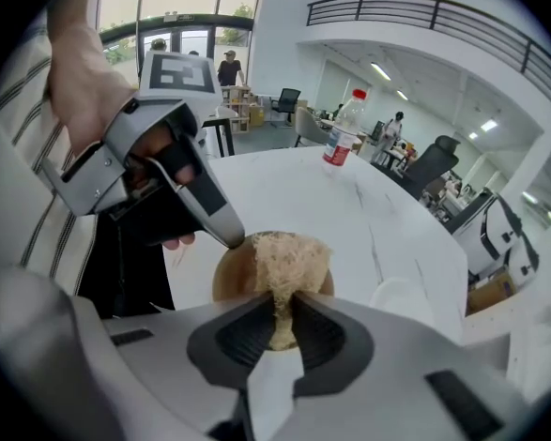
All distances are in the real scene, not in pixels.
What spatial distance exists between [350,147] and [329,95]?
18.025 feet

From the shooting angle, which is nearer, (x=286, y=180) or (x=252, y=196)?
(x=252, y=196)

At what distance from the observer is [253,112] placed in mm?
2771

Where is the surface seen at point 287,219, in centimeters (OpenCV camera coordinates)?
(2.2, -0.2, 25.1)

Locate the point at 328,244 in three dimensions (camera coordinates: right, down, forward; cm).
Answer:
(8.7, 4.0, 22.4)

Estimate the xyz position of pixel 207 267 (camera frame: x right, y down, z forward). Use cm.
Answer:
(-9.3, 6.5, 18.1)

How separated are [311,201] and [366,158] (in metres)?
3.83

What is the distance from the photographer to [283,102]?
2670 mm

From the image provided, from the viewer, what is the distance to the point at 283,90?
2.42 m

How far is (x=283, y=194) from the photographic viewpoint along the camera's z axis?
0.959ft

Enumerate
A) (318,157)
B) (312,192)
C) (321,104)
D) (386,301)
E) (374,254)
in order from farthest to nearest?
(321,104) > (318,157) > (312,192) > (374,254) > (386,301)

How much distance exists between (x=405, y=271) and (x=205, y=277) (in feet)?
1.12

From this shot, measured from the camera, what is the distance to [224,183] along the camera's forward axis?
298 mm

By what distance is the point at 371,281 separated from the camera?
0.609ft

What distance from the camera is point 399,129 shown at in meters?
2.06

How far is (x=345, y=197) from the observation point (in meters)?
0.32

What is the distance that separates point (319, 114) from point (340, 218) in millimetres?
4960

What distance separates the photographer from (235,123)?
260.8 cm

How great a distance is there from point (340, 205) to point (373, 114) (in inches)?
273.26

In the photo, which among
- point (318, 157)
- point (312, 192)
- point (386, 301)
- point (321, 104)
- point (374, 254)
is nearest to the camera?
point (386, 301)

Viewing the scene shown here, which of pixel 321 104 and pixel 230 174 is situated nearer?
pixel 230 174

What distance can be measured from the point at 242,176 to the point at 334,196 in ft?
0.72

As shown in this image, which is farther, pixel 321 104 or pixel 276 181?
pixel 321 104
